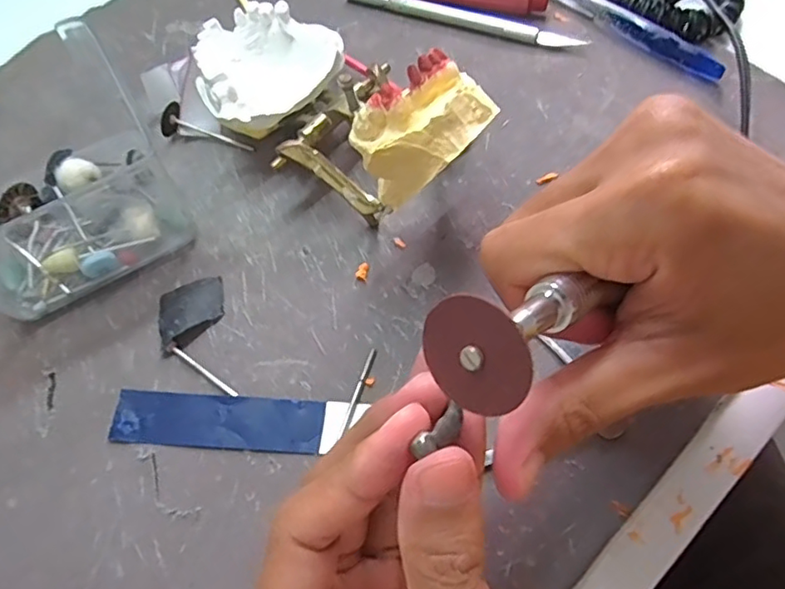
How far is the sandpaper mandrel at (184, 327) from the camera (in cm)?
24.4
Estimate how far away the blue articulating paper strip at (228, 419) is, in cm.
22.9
